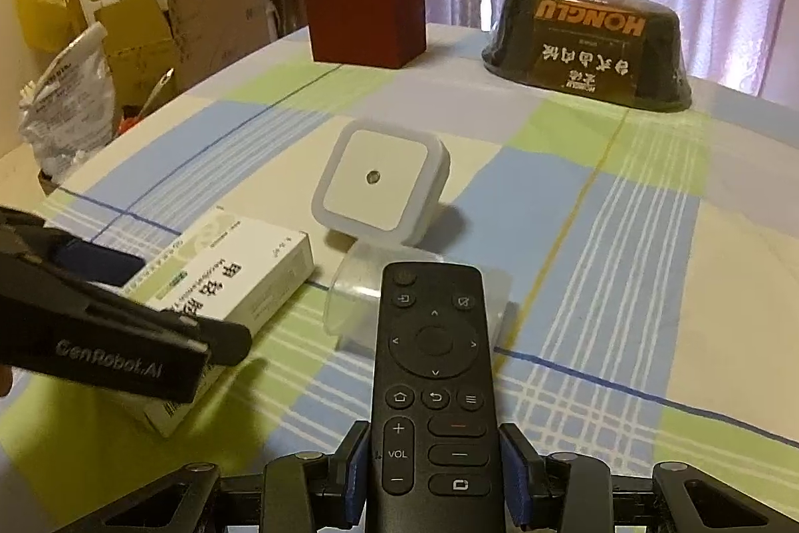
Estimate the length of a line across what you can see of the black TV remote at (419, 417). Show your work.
Real span ≈ 3.3 cm
Endpoints: (371, 417), (495, 417)
Apparent span = 495 - 371 = 124 px
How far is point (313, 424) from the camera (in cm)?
19.4
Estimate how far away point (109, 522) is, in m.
0.062
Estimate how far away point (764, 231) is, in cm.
27.6
